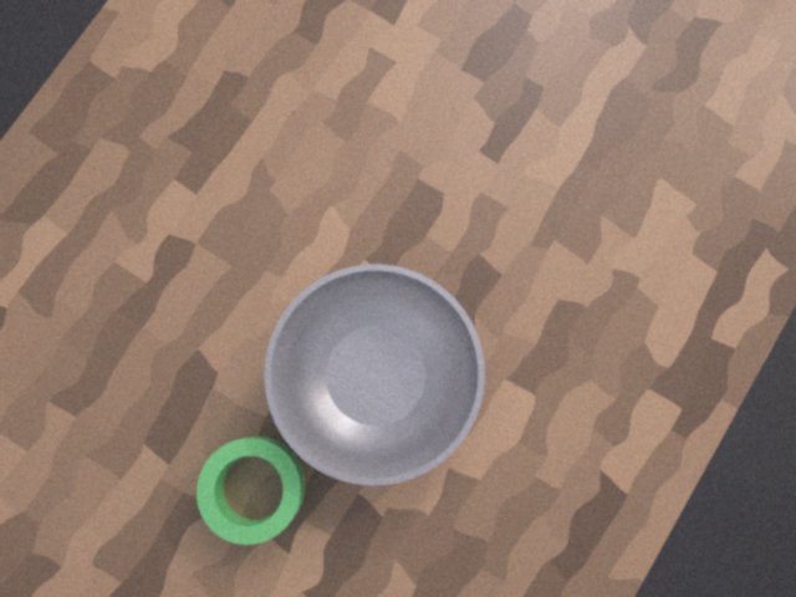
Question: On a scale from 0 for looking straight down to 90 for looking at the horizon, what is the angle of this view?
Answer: 9°

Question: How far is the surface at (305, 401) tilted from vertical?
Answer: 48°

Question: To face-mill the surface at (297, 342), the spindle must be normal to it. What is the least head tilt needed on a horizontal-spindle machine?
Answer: 39°

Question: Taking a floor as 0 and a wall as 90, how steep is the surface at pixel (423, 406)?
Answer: 31°

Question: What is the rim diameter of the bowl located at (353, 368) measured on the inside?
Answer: 4 in

